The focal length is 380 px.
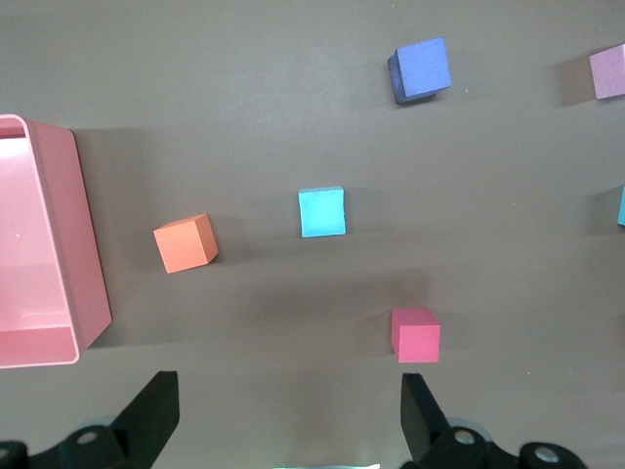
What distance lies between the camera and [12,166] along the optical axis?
54.2 cm

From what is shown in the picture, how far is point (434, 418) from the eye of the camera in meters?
0.116

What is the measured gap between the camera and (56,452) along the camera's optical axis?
104mm

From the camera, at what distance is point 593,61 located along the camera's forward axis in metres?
0.514

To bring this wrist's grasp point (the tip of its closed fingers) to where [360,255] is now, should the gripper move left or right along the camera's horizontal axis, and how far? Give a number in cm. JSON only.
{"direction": "right", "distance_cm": 7.9}

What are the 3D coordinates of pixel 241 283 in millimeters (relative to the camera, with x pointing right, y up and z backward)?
(-114, -70, -585)

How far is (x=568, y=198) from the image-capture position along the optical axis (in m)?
0.560

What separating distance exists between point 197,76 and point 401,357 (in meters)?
0.491

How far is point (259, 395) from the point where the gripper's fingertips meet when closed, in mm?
511

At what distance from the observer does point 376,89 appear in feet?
1.723

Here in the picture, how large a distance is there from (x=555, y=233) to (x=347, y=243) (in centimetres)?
31.7

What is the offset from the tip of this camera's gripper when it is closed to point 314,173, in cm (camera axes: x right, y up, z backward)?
(0.9, 15.7, -38.5)

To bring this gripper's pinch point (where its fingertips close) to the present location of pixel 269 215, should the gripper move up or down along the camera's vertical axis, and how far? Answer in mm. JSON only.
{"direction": "up", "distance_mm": 97}

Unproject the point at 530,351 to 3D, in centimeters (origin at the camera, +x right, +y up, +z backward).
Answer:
(35.1, -18.4, -61.3)

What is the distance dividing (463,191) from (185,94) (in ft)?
1.386

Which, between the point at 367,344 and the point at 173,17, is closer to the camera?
the point at 173,17

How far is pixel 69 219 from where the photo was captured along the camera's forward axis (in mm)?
503

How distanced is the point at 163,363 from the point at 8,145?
396 millimetres

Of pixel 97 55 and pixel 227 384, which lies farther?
pixel 227 384

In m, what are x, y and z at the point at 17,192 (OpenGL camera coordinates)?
(-0.438, 0.067, -0.551)

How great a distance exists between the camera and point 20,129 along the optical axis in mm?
498

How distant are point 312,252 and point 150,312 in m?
0.272

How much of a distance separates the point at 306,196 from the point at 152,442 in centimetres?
39.2

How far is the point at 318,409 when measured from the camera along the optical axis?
63.4 centimetres

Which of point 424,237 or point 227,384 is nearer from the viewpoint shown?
point 424,237
